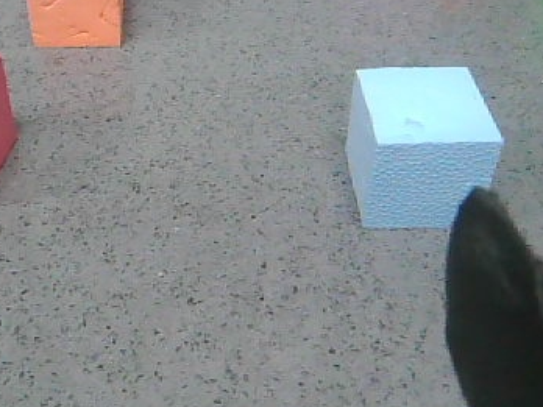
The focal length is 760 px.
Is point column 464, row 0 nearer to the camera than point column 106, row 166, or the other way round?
Point column 106, row 166

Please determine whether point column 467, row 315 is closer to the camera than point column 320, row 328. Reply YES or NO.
YES

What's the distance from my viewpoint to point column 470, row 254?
Approximately 10.4 cm

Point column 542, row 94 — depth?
Approximately 49.2 cm

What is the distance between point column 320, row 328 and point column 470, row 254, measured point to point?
Approximately 25.7 cm

